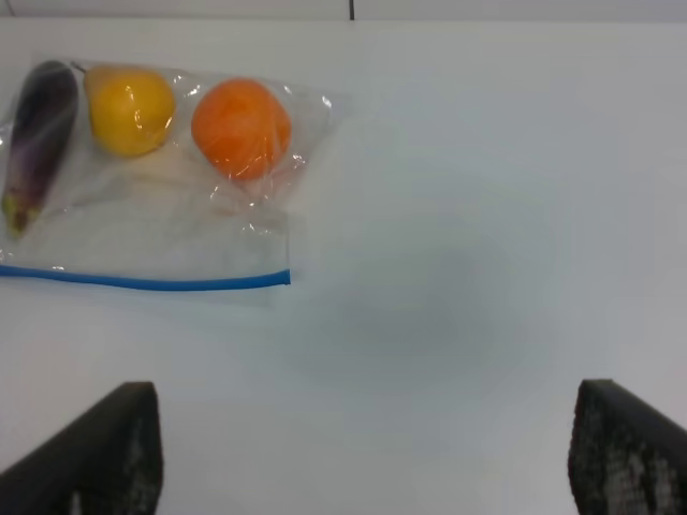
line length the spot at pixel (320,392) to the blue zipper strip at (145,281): 16 centimetres.
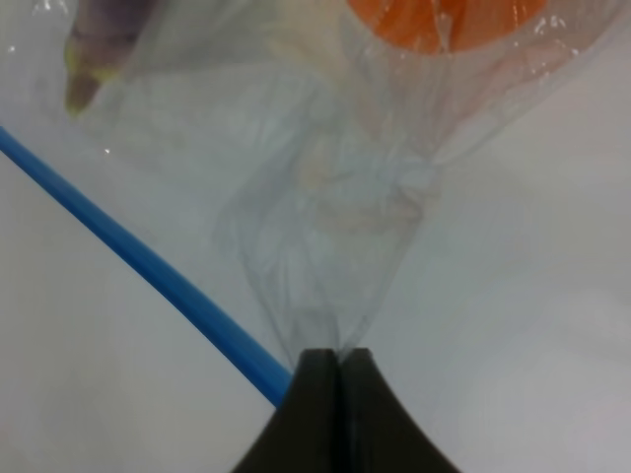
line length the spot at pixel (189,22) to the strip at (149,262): 12 centimetres.
